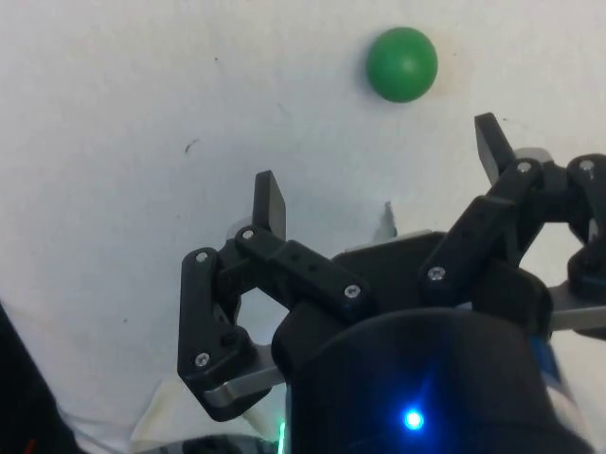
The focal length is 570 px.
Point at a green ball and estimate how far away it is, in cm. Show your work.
Pixel: (402, 57)
Opposite edges: (401, 27), (401, 101)
Span in the image = 101 − 27 = 74 px
Physical span ≈ 4.3 cm
Depth = focal length × physical span / span in the image = 570 × 4.3 / 74 = 33.1 cm
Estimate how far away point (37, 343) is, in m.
0.595
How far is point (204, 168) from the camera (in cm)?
44.3
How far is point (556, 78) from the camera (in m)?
0.374
